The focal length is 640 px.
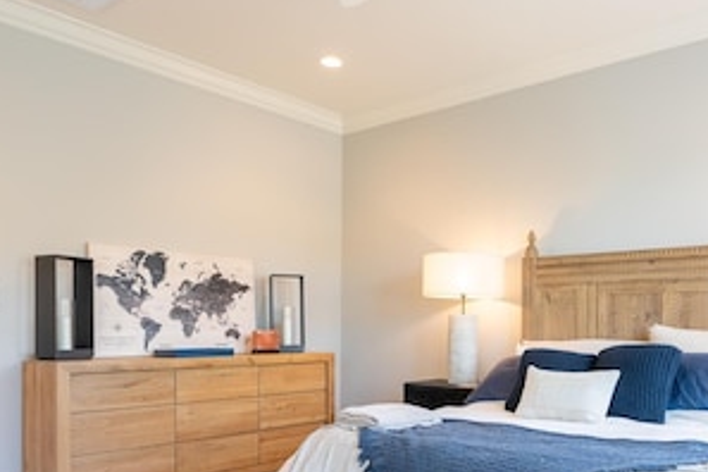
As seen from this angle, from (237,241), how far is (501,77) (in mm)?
2245

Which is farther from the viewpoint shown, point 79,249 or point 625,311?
point 79,249

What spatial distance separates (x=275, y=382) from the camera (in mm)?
4550

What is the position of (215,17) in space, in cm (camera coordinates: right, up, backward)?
(-73, 121, -409)

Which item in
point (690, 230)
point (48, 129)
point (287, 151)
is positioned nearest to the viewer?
point (690, 230)

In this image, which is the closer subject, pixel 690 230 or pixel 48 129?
pixel 690 230

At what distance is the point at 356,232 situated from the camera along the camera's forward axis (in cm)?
552

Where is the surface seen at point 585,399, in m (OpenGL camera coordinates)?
(1.04, -0.73, -2.66)

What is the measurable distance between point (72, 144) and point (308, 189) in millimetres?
1751

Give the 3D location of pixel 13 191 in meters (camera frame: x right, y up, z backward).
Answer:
(-1.86, 0.20, -4.09)

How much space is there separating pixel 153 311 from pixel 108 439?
36.0 inches

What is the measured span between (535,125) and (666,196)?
109 cm

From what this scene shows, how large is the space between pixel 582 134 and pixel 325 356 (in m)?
2.43

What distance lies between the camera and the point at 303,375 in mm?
4718

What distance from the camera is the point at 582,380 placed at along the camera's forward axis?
2753 millimetres

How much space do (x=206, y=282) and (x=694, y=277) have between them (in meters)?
3.22

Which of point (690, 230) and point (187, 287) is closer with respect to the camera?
point (690, 230)

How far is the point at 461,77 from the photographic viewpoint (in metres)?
4.71

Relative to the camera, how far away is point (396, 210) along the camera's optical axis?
5211mm

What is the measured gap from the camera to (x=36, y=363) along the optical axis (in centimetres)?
386

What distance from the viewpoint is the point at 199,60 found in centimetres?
475

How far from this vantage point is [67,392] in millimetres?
3679

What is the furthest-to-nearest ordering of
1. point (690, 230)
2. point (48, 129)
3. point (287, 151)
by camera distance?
point (287, 151)
point (48, 129)
point (690, 230)
